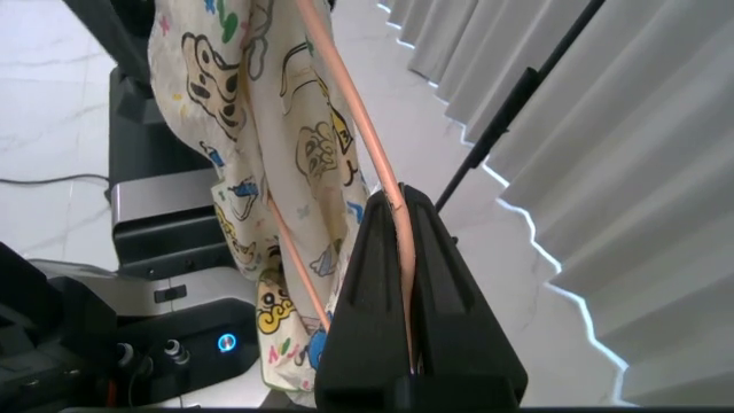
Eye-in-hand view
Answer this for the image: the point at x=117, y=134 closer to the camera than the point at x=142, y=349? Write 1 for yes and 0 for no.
0
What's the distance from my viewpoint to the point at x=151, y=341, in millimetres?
About 300 millimetres
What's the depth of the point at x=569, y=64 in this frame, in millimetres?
About 1326 millimetres
